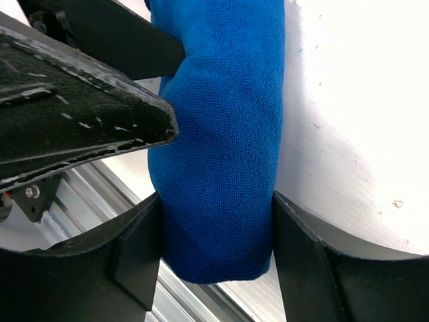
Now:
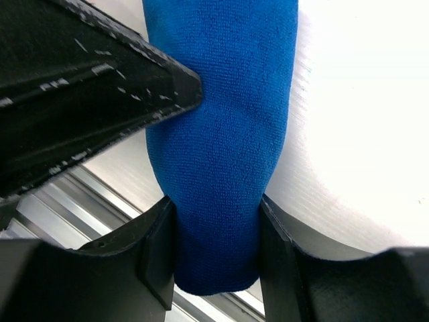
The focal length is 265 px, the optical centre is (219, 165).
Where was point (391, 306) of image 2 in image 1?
on the gripper
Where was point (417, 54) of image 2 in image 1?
[385, 46]
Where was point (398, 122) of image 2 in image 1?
[369, 118]
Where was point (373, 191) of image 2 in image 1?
[345, 191]
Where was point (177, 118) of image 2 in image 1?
moved
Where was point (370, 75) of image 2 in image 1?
[337, 71]
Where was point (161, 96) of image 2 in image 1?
moved
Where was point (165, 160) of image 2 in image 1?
moved
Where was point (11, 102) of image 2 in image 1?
out of view
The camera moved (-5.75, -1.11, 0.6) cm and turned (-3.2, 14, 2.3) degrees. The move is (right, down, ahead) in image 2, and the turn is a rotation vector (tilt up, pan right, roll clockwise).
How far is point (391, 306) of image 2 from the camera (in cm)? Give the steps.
In image 1: it moves with the camera, so can't triangulate
Depth ~ 3.7 cm
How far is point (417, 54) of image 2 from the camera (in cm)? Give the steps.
In image 1: (385, 46)
Lens distortion: small
With the camera's turn undone = (385, 46) rotated by (3.2, -14, -2.3) degrees = (304, 37)
Parallax in x = 304 - 417 = -113 px
Pixels from centre = 304 - 219 = 85 px
Depth = (focal length * move right - pixels from centre * move ahead) / parallax = (265 * (-5.75) - 85 * 0.6) / (-113) = (-1523.75 - 51) / (-113) = -1574.75 / (-113) = 13.9 cm
